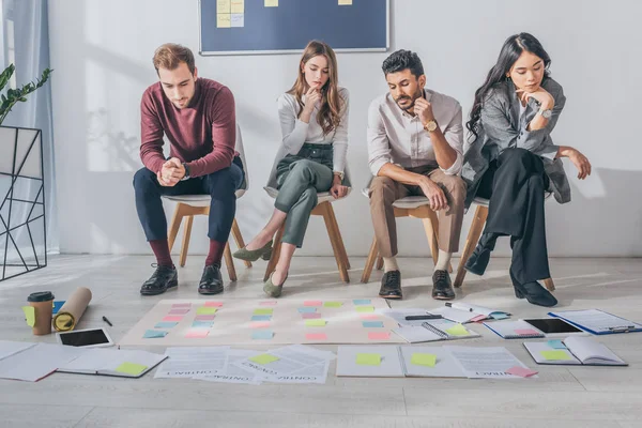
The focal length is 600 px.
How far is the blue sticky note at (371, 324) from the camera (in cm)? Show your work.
Opposite edges: (362, 324), (383, 324)
Real size ~ 7.2 cm
Size in pixels = 383 - 362 = 21 px
Depth = focal length * real size / size in pixels = 600 * 7.2 / 21 = 205.7 cm
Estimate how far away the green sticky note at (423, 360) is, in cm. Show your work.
Opposite edges: (410, 357), (436, 361)
Real size ~ 7.3 cm
Size in pixels = sqrt((436 - 410)**2 + (361 - 357)**2) = 26 px
Depth = focal length * real size / size in pixels = 600 * 7.3 / 26 = 168.5 cm
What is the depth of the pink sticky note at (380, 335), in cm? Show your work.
Opposite edges: (367, 336), (390, 336)
Real size ~ 7.0 cm
Size in pixels = 390 - 367 = 23 px
Depth = focal length * real size / size in pixels = 600 * 7.0 / 23 = 182.6 cm
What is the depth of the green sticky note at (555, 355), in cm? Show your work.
Opposite edges: (540, 355), (570, 355)
Real size ~ 8.5 cm
Size in pixels = 570 - 540 = 30 px
Depth = focal length * real size / size in pixels = 600 * 8.5 / 30 = 170.0 cm
